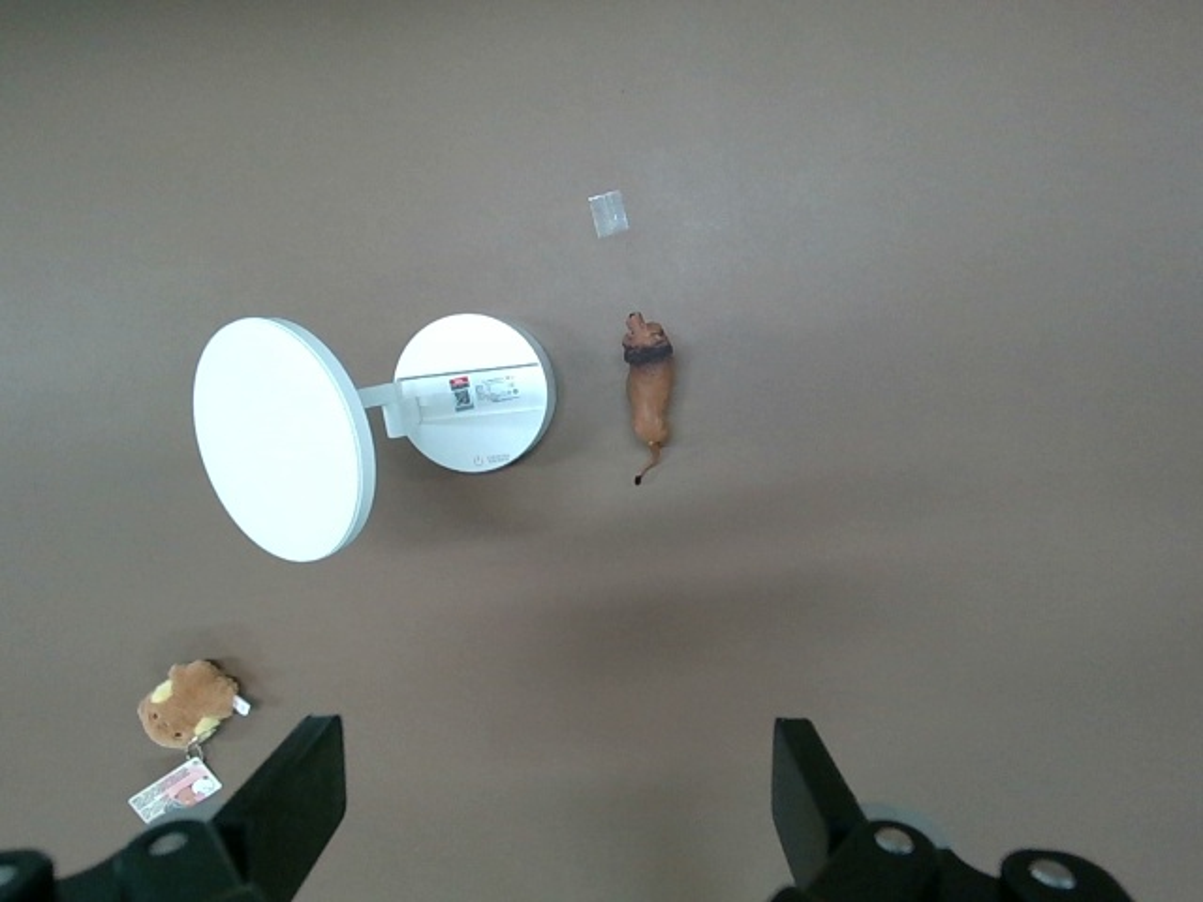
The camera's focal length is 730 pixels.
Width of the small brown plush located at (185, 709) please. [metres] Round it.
Something like 0.08 m.

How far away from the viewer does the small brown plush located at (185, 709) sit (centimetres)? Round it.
Around 61 cm.

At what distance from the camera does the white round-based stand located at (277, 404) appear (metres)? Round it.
The depth is 0.34 m.

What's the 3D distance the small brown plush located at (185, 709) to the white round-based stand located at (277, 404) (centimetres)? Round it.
Just about 41 cm.

